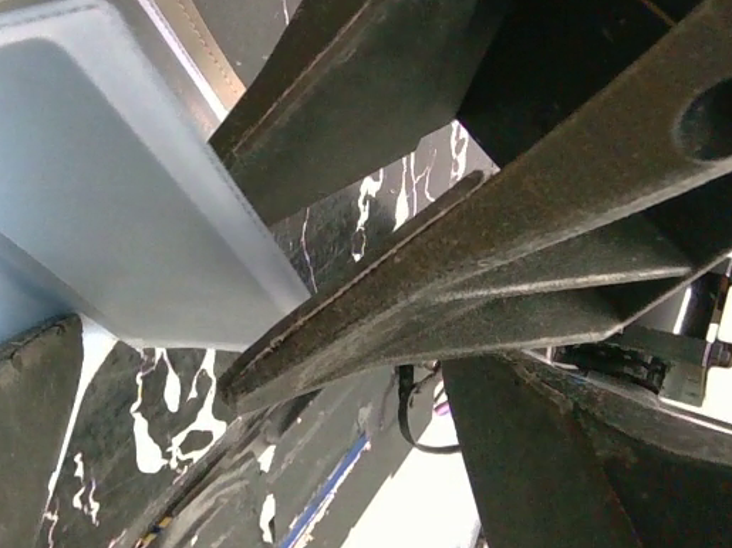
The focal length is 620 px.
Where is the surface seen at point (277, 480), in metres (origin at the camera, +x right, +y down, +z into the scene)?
(-0.040, 0.093, 0.275)

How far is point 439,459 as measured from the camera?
0.51 metres

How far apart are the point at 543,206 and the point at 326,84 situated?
0.130ft

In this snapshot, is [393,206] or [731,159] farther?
[393,206]

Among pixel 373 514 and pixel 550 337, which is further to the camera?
pixel 373 514

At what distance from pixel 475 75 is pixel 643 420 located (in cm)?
7.8

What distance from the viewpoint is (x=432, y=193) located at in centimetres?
34.7

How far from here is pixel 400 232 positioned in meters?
0.09

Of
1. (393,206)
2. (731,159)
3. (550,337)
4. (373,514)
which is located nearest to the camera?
(731,159)

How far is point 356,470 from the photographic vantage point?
35.0 centimetres

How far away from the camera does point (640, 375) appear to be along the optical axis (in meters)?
0.36

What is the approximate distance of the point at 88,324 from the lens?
0.15m

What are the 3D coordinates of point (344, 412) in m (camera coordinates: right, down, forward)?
(-0.012, 0.071, 0.320)

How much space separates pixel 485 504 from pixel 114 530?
0.12 m

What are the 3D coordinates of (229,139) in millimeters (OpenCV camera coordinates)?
(-23, -22, 100)

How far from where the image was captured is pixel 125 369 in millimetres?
167

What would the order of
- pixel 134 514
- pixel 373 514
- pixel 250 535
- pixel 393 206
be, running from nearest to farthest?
pixel 134 514
pixel 250 535
pixel 393 206
pixel 373 514

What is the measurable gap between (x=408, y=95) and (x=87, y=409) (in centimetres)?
11.5

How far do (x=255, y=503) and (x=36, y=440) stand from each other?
0.16 meters

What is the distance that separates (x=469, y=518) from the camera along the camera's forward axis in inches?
26.64

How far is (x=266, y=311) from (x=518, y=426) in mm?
50

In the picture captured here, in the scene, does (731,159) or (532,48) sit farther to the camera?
(532,48)

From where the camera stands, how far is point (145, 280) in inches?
4.67
